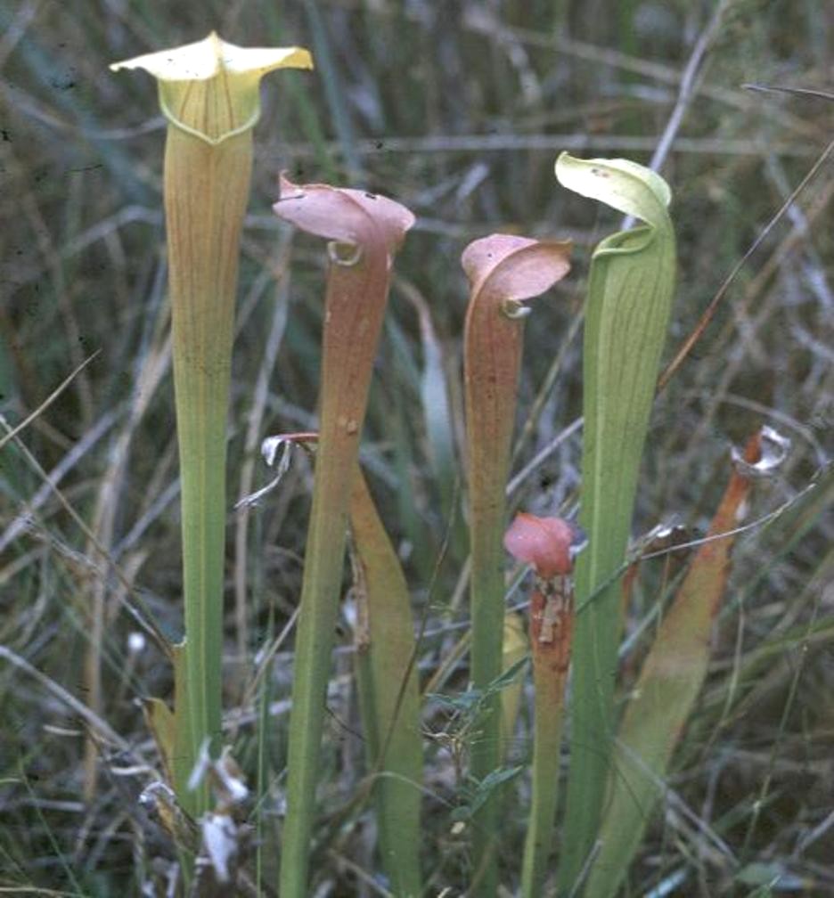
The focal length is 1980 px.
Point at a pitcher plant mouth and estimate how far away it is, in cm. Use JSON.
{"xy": [215, 84], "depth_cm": 122.4}
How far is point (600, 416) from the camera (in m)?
1.366
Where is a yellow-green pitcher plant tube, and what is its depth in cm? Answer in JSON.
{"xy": [208, 329], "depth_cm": 127.5}
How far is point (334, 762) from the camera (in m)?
1.726
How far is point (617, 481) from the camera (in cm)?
138.2
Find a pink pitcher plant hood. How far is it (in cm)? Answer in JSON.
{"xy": [545, 543], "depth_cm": 125.3}
